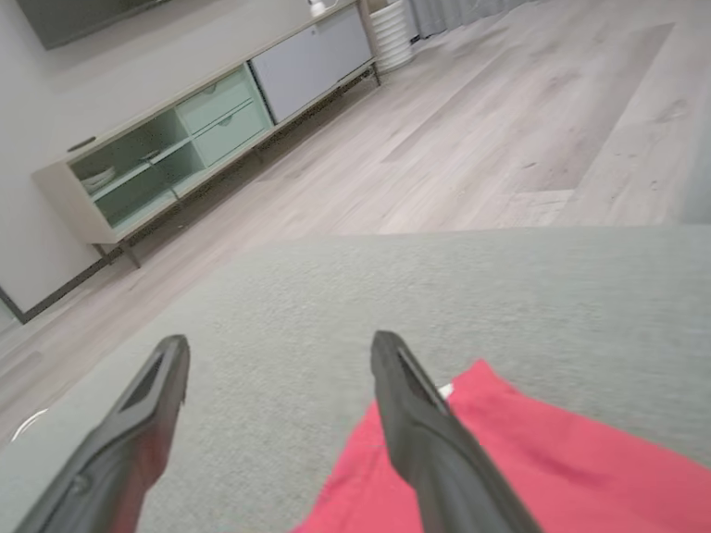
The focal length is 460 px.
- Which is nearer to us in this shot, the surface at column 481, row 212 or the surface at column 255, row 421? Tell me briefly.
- The surface at column 255, row 421 is in front.
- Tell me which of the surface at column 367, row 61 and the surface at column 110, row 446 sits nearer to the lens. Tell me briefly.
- The surface at column 110, row 446 is the nearer one.
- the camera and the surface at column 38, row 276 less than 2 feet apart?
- No
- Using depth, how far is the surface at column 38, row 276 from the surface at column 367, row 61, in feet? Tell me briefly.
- Just about 7.0 feet.
